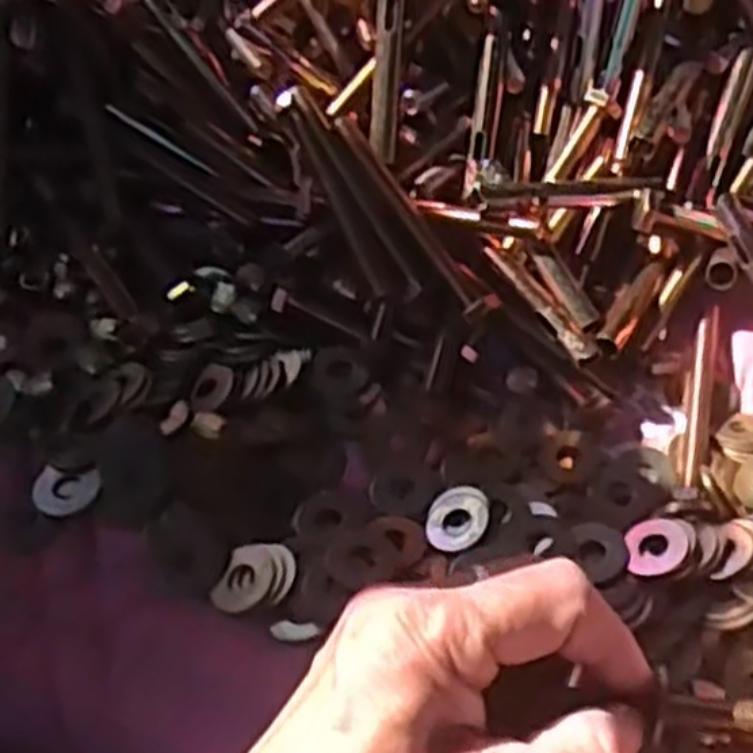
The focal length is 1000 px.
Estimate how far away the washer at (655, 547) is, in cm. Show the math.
Opposite edges: (624, 540), (695, 540)
Actual size ≈ 2.5 cm
Apparent size = 695 - 624 = 71 px
Distance from the camera = focal length · actual size / apparent size = 1000 · 2.5 / 71 = 35.2 cm
